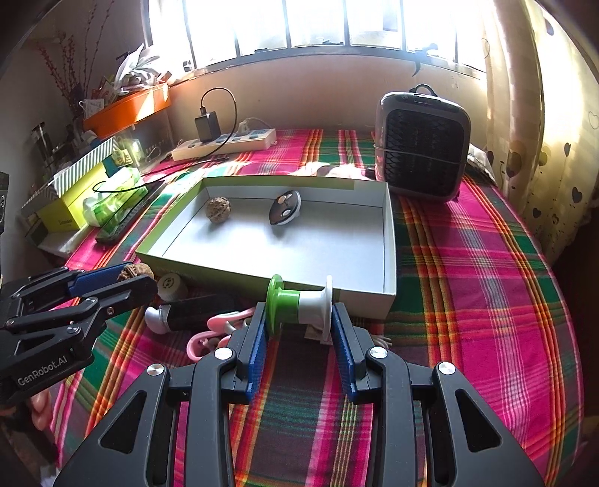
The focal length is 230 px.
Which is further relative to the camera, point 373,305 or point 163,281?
point 163,281

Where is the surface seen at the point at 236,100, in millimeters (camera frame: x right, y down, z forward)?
(-164, -403, 505)

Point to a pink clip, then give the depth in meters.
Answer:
[215, 332], 0.143 meters

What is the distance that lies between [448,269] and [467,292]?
30 mm

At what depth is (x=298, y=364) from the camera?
147 mm

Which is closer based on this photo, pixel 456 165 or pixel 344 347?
pixel 344 347

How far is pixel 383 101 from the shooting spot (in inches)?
8.29

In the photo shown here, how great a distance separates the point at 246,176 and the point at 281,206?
69 mm

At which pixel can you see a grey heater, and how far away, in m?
(423, 146), 0.212 m

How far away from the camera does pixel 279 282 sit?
11.4cm

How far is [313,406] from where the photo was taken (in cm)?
12.5

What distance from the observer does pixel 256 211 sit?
272 mm

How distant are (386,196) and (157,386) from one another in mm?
241

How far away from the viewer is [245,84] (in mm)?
472

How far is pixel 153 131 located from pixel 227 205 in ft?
1.61

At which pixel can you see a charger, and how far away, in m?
[207, 127], 0.428 m

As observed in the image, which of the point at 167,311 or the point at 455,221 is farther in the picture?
the point at 455,221

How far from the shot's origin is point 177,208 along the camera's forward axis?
249mm

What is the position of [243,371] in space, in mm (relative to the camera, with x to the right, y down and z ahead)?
(-19, 42, 72)

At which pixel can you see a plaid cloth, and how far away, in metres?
(468, 281), 0.174 metres

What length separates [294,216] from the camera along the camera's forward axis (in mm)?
235
